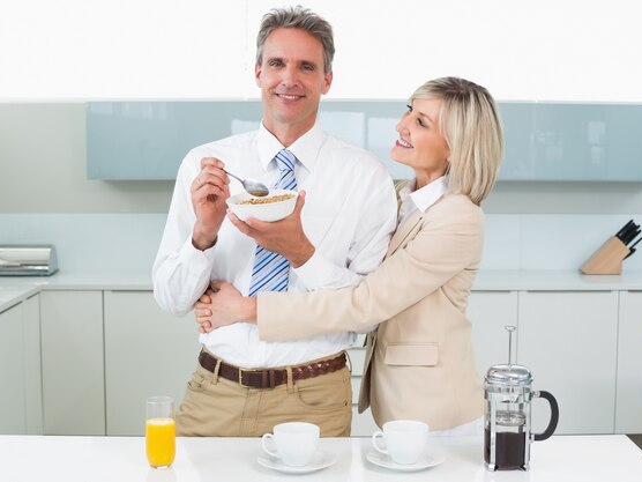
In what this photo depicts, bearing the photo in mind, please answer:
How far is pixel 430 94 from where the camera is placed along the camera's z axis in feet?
7.67

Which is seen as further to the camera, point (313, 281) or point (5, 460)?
point (313, 281)

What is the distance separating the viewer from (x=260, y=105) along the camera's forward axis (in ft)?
14.1

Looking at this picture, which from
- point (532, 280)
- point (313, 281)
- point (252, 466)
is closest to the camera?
point (252, 466)

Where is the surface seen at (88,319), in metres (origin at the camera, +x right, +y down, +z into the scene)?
(-1.01, 0.34, 4.17)

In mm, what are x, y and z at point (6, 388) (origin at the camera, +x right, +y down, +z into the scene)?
(-1221, 574, 3733)

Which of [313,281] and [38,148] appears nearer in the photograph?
[313,281]

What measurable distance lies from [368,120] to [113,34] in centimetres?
134

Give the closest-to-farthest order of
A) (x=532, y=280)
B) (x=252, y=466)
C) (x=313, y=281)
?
(x=252, y=466) < (x=313, y=281) < (x=532, y=280)

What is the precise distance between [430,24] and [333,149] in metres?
2.46

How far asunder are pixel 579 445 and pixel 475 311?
225 centimetres

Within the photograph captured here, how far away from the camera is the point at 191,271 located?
86.1 inches

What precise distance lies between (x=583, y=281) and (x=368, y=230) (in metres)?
2.24

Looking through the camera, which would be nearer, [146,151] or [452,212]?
[452,212]

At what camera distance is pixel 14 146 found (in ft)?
15.5

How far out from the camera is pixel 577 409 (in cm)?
425

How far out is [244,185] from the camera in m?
2.19

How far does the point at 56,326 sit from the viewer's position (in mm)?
4176

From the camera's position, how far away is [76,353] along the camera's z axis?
4.19m

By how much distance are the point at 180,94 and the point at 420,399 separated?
9.32 ft

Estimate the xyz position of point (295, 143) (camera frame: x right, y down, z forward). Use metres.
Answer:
(-0.06, -0.23, 2.32)

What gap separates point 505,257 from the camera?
4.77 m

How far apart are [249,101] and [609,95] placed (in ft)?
5.86
